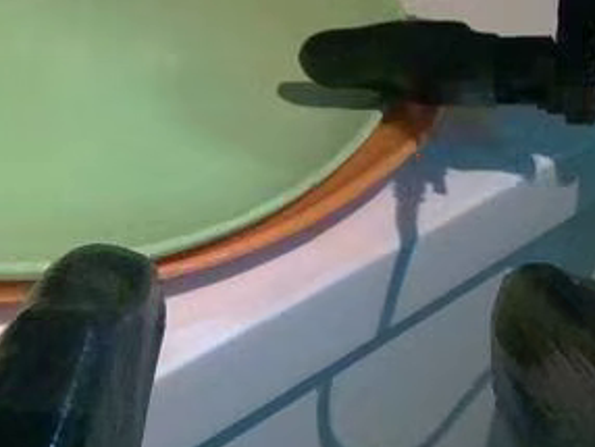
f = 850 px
depth from camera for the green plate at (23, 86)
[1] 13.7 centimeters [2] 9.7 centimeters [3] 27.5 centimeters [4] 19.4 centimeters
3
What's the distance from my viewpoint to pixel (510, 150)?
[1] 45.5 centimeters [2] 28.2 centimeters [3] 17.5 centimeters
2
For my depth test, please say which of pixel (88, 348) and pixel (402, 381) is the farther object.
[1] pixel (88, 348) [2] pixel (402, 381)
2
Estimate how far from the lens pixel (554, 391) is.
[1] 5.8 centimeters [2] 8.6 centimeters [3] 3.9 centimeters [4] 12.8 centimeters
2
How much distance separates the camera from pixel (446, 165)?
[1] 27.2 centimeters [2] 13.5 centimeters
1
Depth estimate for pixel (425, 55), please.
[1] 40.2 centimeters [2] 24.9 centimeters
2
